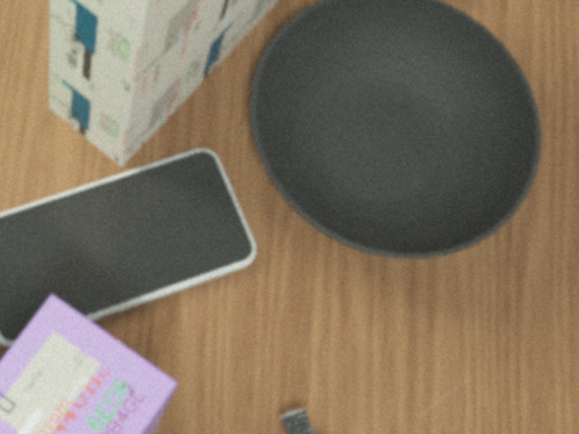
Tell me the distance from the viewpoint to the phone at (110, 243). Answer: about 69.0 cm
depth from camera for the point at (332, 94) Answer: about 75.2 cm
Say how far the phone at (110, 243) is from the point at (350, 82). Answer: about 18.3 cm
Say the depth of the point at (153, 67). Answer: about 61.9 cm
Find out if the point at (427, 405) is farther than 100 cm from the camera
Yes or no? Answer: no
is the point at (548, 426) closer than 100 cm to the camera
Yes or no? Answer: yes
